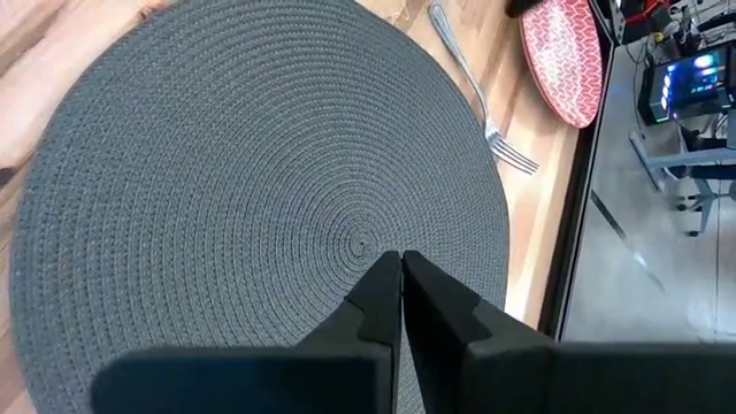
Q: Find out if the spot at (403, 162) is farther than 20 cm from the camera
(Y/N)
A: Y
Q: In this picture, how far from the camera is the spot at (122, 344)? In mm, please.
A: 177
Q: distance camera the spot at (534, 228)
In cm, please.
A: 39.8
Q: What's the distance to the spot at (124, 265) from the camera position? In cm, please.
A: 18.0
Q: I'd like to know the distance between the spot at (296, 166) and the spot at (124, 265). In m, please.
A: 0.107
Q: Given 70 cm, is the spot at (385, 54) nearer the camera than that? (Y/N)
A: Y
